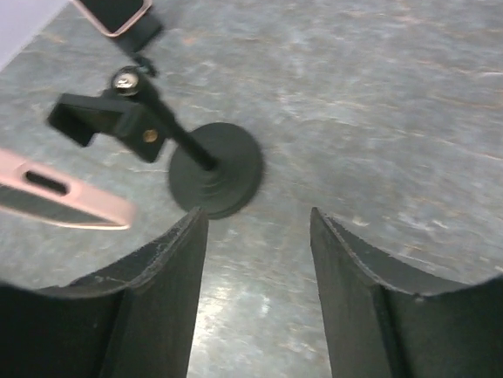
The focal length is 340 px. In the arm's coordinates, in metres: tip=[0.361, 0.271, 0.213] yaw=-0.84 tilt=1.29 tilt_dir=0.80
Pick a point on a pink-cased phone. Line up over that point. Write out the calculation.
Pink-cased phone: at (27, 188)
Spot straight below the gripper: (308, 272)
Offset right in the image ≈ -0.083 m
Offset up in the image ≈ 0.006 m
Image right, in the arm's axes = (cos(yaw), sin(yaw)) = (cos(-0.84), sin(-0.84)) = (0.667, -0.745)
Image up, in the arm's axes = (-sin(yaw), cos(yaw)) = (0.745, 0.667)
Move = offset right × image right + offset up × image up = -0.083 × (0.667, -0.745) + 0.006 × (0.745, 0.667) = (-0.051, 0.066) m
New position = tip + move = (0.361, 0.271) + (-0.051, 0.066) = (0.310, 0.337) m
Distance to move = √((-0.051)² + 0.066²) = 0.083 m
Lined up already (within 0.02 m)? 0.083 ≥ 0.02, so no
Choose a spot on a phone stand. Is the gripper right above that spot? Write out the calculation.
Phone stand: at (215, 168)
Spot straight below the gripper: (308, 272)
Offset right in the image ≈ -0.092 m
Offset up in the image ≈ 0.109 m
Image right, in the arm's axes = (cos(yaw), sin(yaw)) = (cos(-0.84), sin(-0.84)) = (0.667, -0.745)
Image up, in the arm's axes = (-sin(yaw), cos(yaw)) = (0.745, 0.667)
Move = offset right × image right + offset up × image up = -0.092 × (0.667, -0.745) + 0.109 × (0.745, 0.667) = (0.020, 0.141) m
New position = tip + move = (0.361, 0.271) + (0.020, 0.141) = (0.381, 0.412) m
Distance to move = √(0.020² + 0.141²) = 0.142 m
Lined up (within 0.02 m)? 0.142 ≥ 0.02, so no
